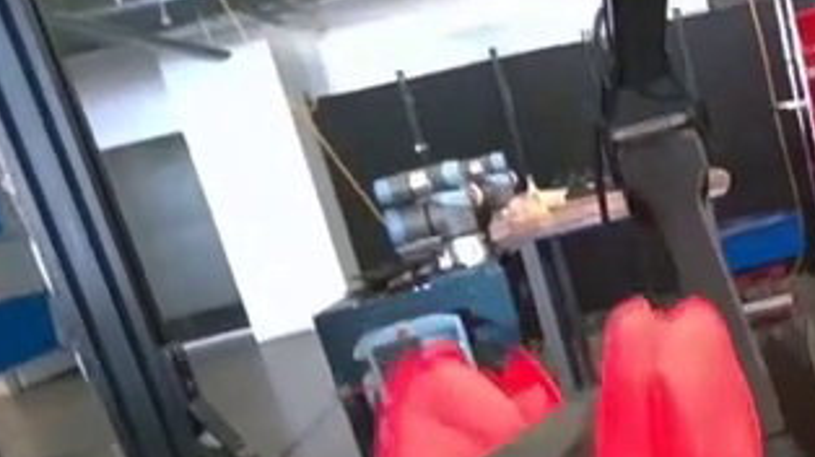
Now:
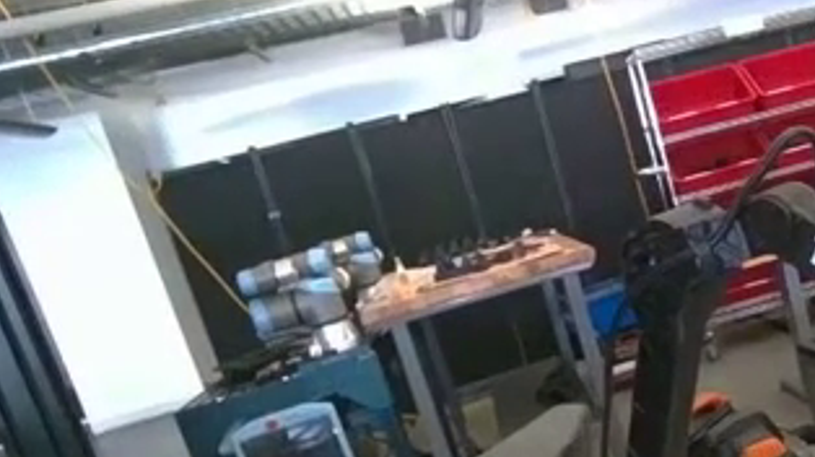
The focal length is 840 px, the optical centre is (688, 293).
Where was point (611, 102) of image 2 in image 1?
[754, 33]
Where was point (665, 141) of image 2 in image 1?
[809, 74]
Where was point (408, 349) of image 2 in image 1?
[536, 267]
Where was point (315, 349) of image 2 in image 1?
[445, 261]
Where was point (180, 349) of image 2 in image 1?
[330, 257]
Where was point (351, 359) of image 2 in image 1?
[479, 274]
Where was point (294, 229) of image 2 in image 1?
[437, 153]
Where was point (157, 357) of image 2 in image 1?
[309, 272]
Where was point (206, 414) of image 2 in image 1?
[341, 319]
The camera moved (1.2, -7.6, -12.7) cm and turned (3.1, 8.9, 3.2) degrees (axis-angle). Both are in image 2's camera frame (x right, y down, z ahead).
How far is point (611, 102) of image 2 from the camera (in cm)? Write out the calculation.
Match in image 1: (754, 33)
Lens distortion: small
Corrected for the turn = (754, 33) rotated by (-3.1, -8.9, -3.2) degrees = (610, 82)
Parallax in y = 82 - 102 = -20 px
Pixels from centre = 82 - 293 = -211 px
Depth = (focal length × move down - pixels from centre × move ahead) / parallax = (840 × (-7.6) - (-211) × (-12.7)) / (-20) = (-6384 - 2679.7) / (-20) = -9063.7 / (-20) = 453.2 cm
